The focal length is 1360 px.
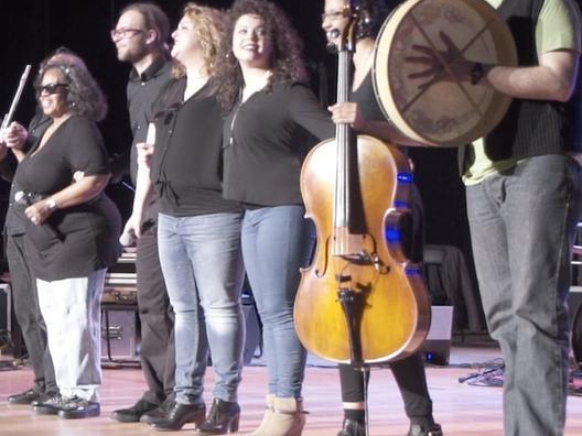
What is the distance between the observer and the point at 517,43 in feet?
12.0

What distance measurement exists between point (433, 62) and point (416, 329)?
771 millimetres

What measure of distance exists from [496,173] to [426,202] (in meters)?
8.07

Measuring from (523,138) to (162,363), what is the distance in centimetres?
220

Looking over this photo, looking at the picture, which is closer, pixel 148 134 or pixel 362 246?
pixel 362 246

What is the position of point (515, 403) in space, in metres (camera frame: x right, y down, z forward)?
(0.58, 0.49, 3.67)

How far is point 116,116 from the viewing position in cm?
1187

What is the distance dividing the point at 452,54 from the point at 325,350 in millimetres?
966

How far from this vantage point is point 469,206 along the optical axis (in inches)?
151

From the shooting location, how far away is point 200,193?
15.9ft

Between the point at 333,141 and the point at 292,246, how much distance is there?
571 millimetres

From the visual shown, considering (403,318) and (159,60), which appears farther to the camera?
(159,60)

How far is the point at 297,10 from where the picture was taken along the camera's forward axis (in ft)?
35.6

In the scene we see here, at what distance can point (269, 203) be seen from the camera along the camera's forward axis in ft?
14.8

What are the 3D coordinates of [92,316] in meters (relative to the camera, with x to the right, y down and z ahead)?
(-0.81, 0.41, 5.54)

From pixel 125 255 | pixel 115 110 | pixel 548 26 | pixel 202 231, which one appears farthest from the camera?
pixel 115 110

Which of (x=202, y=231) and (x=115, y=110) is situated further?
(x=115, y=110)

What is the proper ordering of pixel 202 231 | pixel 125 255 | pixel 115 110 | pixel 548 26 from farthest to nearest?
pixel 115 110, pixel 125 255, pixel 202 231, pixel 548 26

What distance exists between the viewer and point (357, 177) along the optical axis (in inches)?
155

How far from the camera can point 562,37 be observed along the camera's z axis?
3.58 m

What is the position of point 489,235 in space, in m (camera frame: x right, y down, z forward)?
(0.54, 0.05, 3.78)

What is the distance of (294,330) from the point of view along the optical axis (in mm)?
4421

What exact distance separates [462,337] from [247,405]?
18.5 feet
